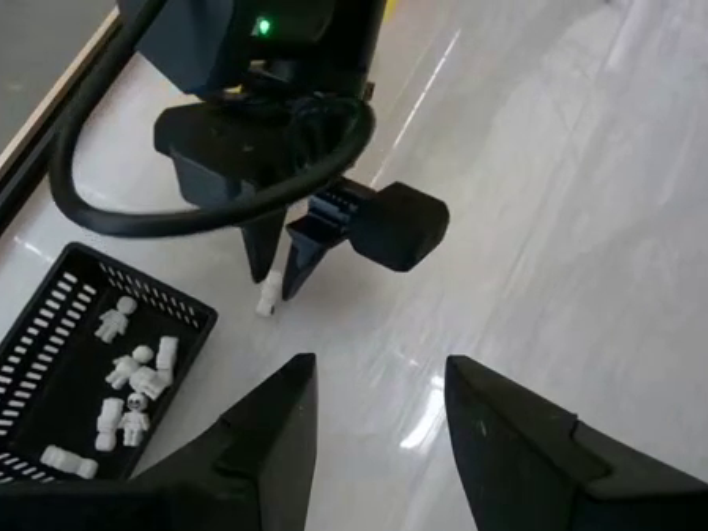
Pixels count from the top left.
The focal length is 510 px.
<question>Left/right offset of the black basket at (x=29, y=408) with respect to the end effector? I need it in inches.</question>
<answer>8.8 in left, roughly.</answer>
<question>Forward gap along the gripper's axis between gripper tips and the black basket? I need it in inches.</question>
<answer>8.0 in along the approach axis.</answer>
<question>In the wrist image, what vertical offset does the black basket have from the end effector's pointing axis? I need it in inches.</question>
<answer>5.6 in down relative to the gripper axis.</answer>
